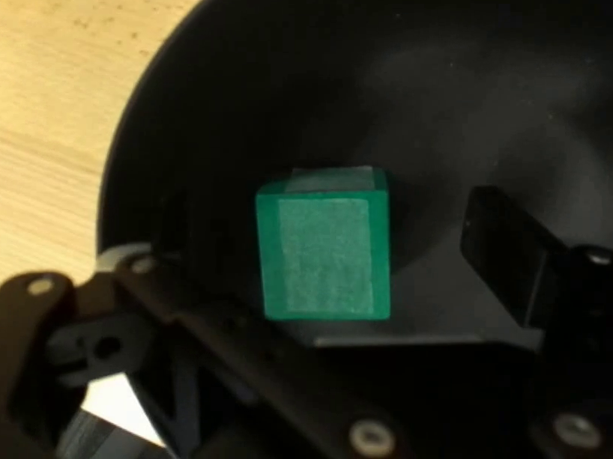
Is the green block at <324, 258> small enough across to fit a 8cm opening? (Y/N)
Y
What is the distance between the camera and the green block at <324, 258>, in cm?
16.1cm
